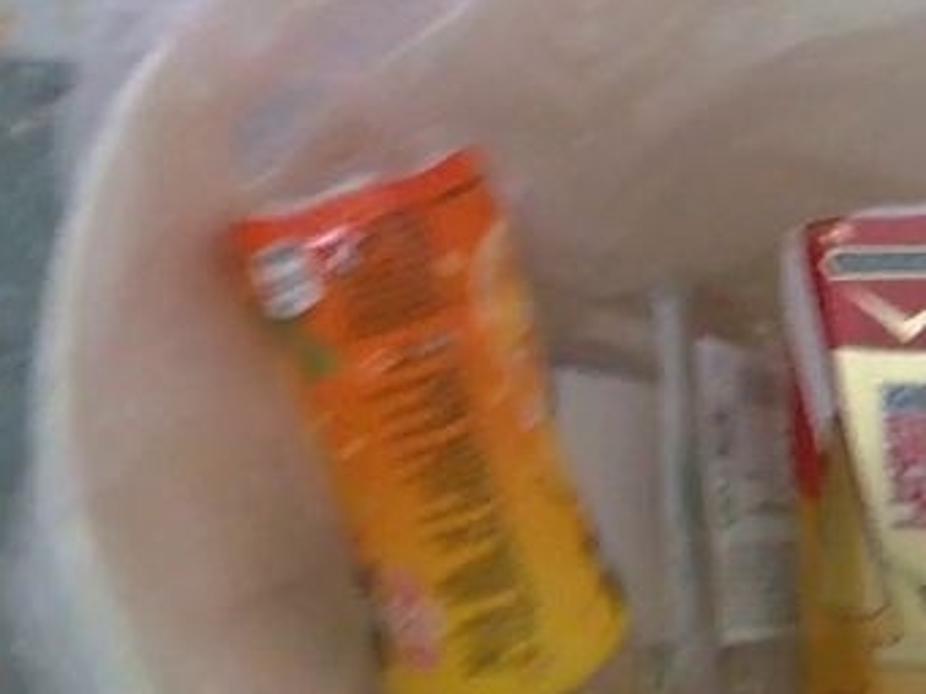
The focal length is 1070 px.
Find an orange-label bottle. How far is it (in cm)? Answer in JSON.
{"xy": [434, 453], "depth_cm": 22.8}
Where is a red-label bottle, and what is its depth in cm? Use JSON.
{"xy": [911, 453], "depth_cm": 26.5}
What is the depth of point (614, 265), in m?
0.357
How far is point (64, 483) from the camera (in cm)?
16.6
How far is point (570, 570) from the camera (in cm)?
24.0
